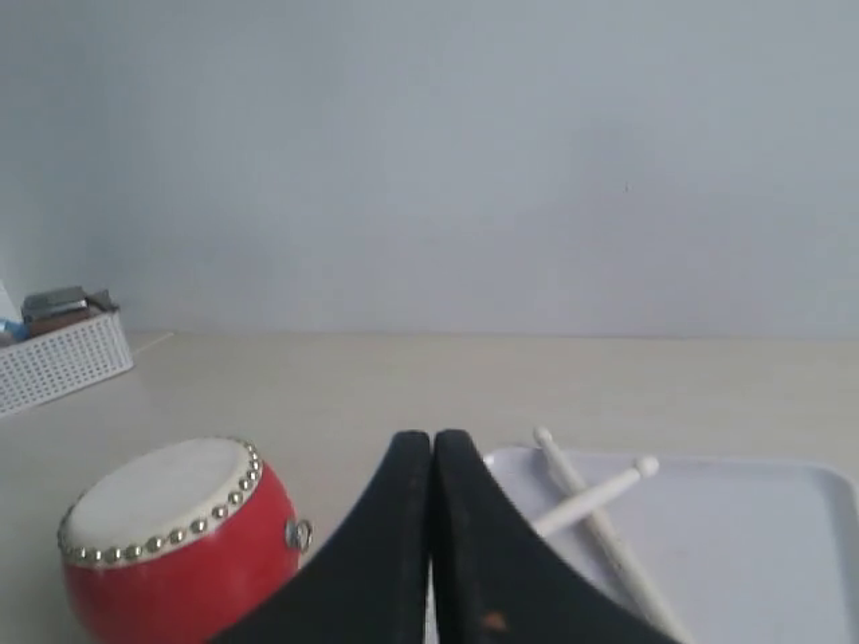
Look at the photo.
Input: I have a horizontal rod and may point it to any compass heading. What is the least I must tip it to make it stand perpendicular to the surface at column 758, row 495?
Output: 89°.
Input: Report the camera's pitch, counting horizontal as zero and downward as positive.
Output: 21°.
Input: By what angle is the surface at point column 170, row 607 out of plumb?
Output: 2°.
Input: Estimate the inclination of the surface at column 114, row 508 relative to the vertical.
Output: 90°.
